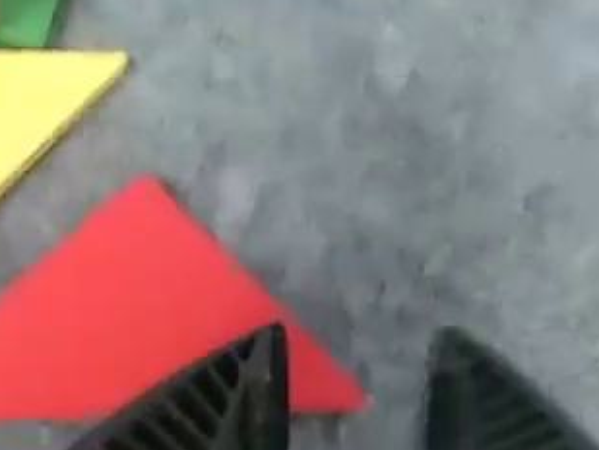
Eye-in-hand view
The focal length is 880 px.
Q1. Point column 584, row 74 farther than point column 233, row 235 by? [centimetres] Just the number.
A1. 4.6

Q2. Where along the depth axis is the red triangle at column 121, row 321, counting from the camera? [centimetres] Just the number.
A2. 17.6

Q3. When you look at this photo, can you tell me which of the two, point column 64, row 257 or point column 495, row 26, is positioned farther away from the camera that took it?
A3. point column 495, row 26

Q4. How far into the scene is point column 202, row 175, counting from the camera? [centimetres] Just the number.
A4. 19.6

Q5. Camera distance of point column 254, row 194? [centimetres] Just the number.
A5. 20.0

